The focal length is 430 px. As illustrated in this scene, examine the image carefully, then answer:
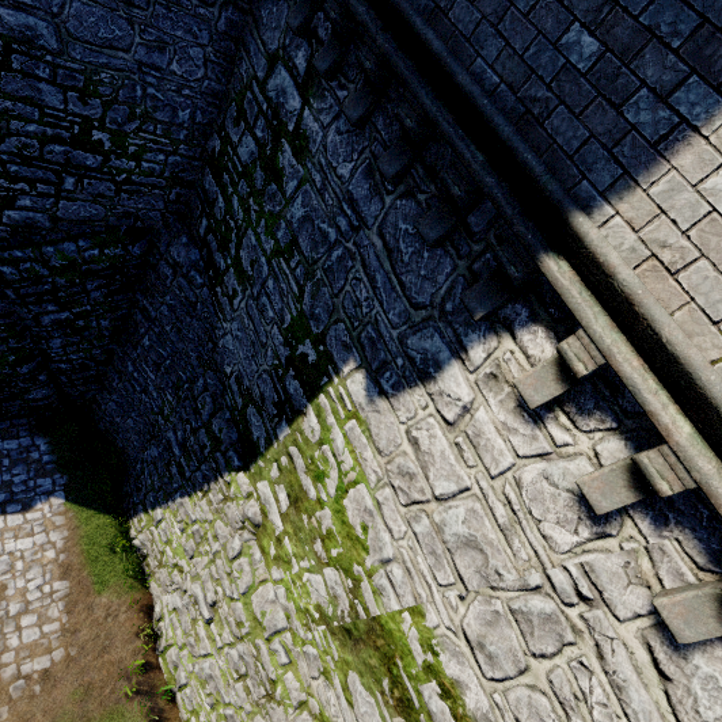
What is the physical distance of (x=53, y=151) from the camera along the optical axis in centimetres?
781

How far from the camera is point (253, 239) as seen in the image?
25.9 ft

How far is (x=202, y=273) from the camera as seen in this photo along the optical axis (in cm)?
969

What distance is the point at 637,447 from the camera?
3.55m

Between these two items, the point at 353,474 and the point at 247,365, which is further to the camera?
the point at 247,365

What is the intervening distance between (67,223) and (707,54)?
10486mm

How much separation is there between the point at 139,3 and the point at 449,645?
9988 mm

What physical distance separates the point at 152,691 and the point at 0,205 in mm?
11410

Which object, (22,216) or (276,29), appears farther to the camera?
(22,216)

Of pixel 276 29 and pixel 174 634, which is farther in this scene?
pixel 174 634

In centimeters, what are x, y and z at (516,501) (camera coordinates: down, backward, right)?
(142, -437, 155)

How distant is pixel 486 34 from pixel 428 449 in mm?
4030

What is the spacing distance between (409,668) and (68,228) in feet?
34.2

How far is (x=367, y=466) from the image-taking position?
19.8 ft

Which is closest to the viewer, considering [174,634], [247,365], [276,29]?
[276,29]

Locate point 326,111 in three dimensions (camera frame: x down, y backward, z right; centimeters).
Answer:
(-342, -611, -49)

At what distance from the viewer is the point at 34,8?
6175mm

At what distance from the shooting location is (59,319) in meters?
10.2

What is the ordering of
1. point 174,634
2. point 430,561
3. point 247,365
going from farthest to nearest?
point 174,634
point 247,365
point 430,561

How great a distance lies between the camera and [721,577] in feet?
10.5

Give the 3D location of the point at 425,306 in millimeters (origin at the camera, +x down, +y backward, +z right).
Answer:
(-621, -5057, 730)

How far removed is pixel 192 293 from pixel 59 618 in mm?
8492

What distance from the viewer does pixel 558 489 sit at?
13.3 ft
